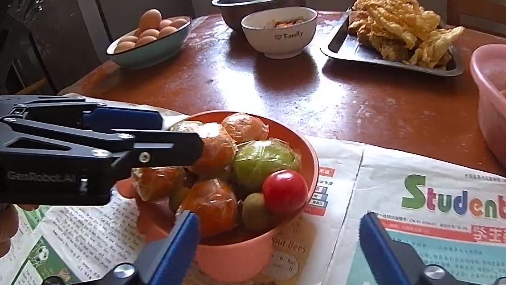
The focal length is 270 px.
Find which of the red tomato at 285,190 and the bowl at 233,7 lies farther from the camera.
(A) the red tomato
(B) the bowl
B
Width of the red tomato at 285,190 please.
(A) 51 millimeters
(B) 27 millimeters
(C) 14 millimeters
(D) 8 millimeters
B
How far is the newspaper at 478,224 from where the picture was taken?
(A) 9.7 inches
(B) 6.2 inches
B
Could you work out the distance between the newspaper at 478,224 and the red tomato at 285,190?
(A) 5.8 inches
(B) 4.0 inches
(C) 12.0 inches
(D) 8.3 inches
A
